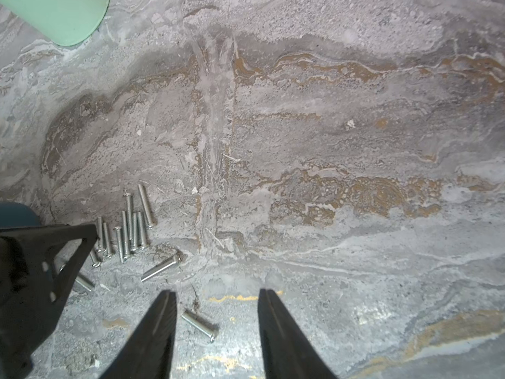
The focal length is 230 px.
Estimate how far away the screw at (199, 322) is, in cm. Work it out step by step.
Real span ≈ 3.3 cm
Opposite edges: (185, 311), (215, 336)
Span in the image = √((215 − 185)² + (336 − 311)²) = 39 px
Distance from the camera = focal length × real span ÷ span in the image = 230 × 3.3 ÷ 39 = 19.5 cm
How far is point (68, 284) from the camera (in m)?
0.165
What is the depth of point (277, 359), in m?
0.077
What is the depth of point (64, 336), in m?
0.241
